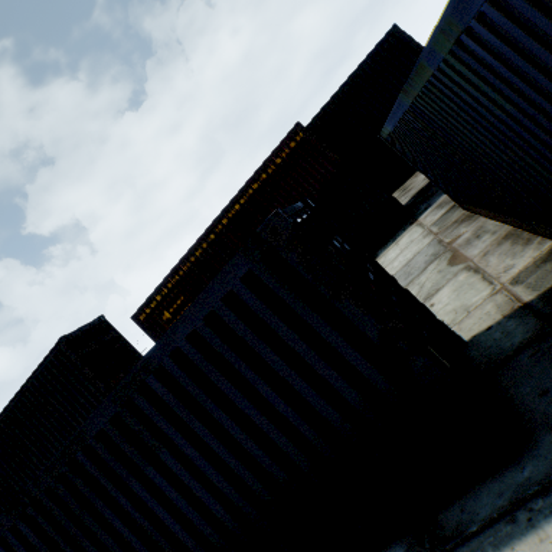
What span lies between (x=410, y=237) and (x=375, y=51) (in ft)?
31.6

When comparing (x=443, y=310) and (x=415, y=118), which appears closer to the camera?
(x=415, y=118)

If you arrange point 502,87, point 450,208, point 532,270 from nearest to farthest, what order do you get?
1. point 502,87
2. point 532,270
3. point 450,208

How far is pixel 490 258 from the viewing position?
28.3ft

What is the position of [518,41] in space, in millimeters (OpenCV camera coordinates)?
(1392, -1396, 2860)

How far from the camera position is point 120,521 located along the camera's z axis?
5478mm

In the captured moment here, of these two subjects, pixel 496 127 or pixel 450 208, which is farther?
pixel 450 208

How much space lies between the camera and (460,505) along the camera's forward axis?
448 cm

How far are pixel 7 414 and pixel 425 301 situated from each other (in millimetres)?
14122

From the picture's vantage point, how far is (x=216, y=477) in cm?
512

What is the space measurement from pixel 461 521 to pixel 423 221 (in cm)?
1323

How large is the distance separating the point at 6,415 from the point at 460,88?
664 inches

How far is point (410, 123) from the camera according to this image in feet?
25.7

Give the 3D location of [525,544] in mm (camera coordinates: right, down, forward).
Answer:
(1735, 1903, 3678)

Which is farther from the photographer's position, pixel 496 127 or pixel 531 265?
pixel 531 265

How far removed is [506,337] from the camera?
612cm

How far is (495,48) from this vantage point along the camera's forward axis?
3.16 meters

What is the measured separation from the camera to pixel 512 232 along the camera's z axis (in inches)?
346

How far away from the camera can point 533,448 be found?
14.2 ft

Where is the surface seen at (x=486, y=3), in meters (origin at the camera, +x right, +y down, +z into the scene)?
(1.15, -1.53, 2.68)

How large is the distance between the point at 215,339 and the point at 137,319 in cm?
1865

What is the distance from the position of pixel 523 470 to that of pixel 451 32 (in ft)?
11.6

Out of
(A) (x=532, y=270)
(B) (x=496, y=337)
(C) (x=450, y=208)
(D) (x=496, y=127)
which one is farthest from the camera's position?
(C) (x=450, y=208)
